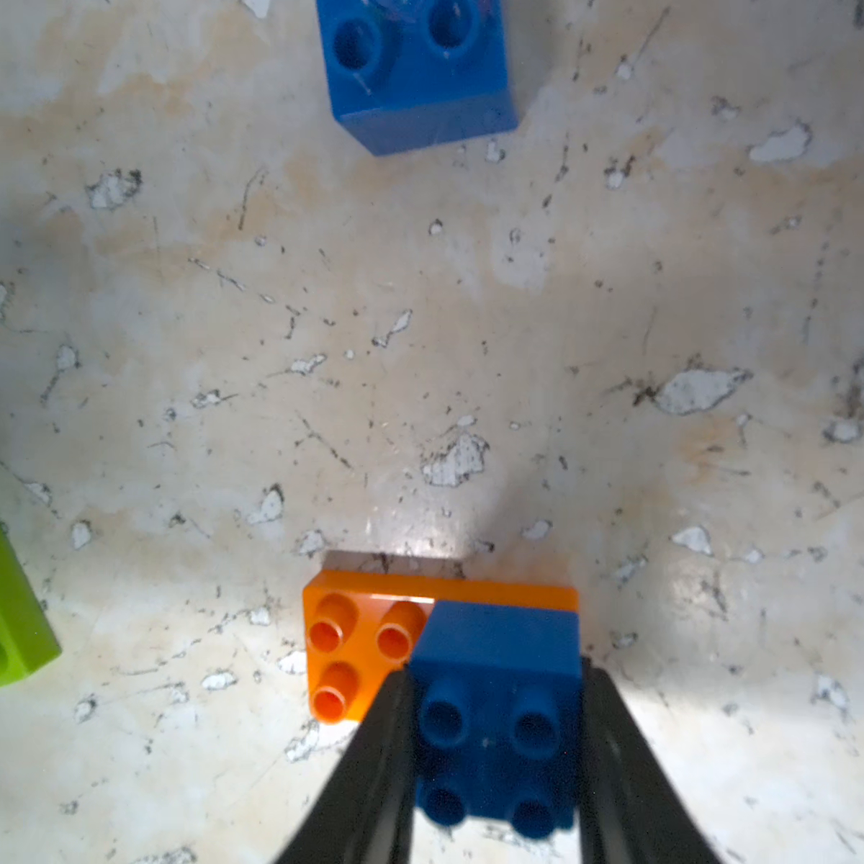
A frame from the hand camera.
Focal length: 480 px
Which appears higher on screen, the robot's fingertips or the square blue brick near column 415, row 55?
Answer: In the photo, the square blue brick near column 415, row 55 appears higher than the robot's fingertips.
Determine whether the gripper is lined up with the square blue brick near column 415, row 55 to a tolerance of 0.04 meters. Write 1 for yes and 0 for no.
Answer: 0
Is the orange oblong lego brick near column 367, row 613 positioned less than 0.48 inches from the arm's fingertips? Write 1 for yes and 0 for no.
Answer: 0
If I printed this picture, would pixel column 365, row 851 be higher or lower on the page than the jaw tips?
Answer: Pixel column 365, row 851 is lower in the picture.
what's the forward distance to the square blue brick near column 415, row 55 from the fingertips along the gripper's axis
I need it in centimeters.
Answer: It's 2.7 centimeters.
